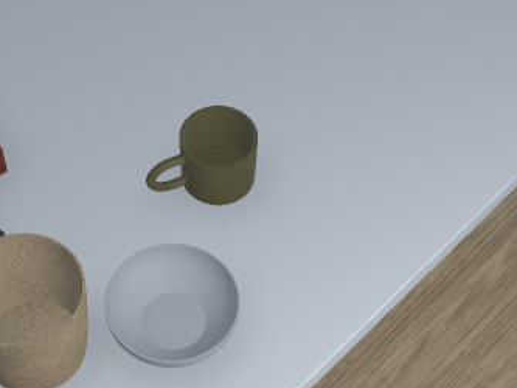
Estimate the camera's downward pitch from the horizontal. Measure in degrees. 56 degrees.
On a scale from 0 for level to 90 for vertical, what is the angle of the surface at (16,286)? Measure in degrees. 85 degrees.
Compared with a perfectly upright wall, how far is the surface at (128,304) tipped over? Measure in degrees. 56 degrees.
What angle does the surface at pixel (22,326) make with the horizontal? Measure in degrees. 0 degrees.
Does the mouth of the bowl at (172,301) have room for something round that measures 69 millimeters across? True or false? True.
